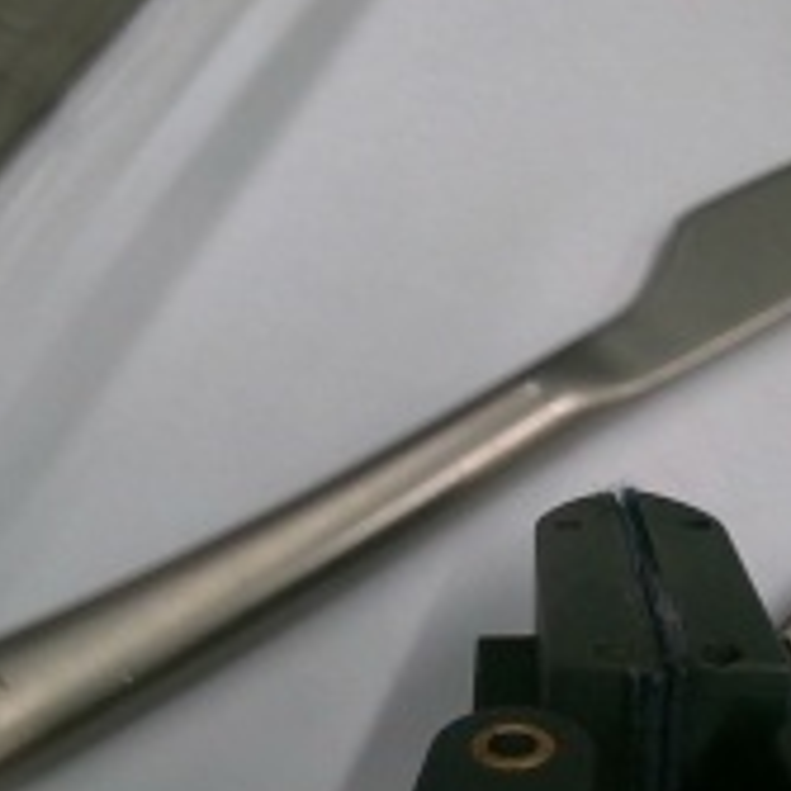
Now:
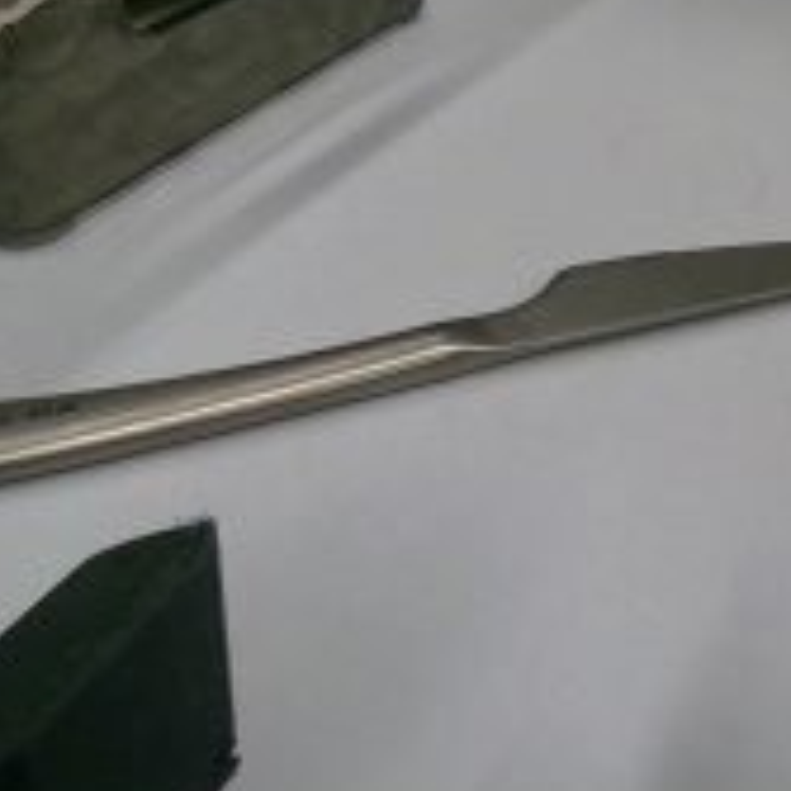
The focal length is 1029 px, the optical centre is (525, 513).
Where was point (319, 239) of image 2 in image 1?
[298, 229]
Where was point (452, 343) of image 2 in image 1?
[564, 393]
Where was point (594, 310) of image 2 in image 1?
[752, 279]
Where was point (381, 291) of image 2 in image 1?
[418, 306]
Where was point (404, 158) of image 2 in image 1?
[386, 51]
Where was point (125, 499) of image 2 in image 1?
out of view
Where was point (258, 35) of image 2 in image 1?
out of view
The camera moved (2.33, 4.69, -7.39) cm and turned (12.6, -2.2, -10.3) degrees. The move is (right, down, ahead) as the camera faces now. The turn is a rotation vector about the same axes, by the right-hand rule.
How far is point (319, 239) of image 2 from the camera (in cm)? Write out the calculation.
Match in image 1: (298, 229)
Lens distortion: small
With the camera's turn undone = (298, 229) rotated by (-12.6, 2.2, 10.3) degrees = (379, 432)
Disparity in y = 432 - 239 = 193 px
Pixels from centre = 432 - 513 = -81 px
Depth = (focal length * move down - pixels from centre * move ahead) / disparity = (1029 * 4.69 - (-81) * (-7.39)) / 193 = (4826.01 - 598.59) / 193 = 4227.42 / 193 = 21.9 cm
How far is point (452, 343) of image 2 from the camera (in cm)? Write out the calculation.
Match in image 1: (564, 393)
Lens distortion: small
With the camera's turn undone = (564, 393) rotated by (-12.6, 2.2, 10.3) degrees = (604, 632)
Disparity in y = 632 - 343 = 289 px
Pixels from centre = 632 - 513 = 119 px
Depth = (focal length * move down - pixels from centre * move ahead) / disparity = (1029 * 4.69 - 119 * (-7.39)) / 289 = (4826.01 - (-879.41)) / 289 = 5705.42 / 289 = 19.7 cm
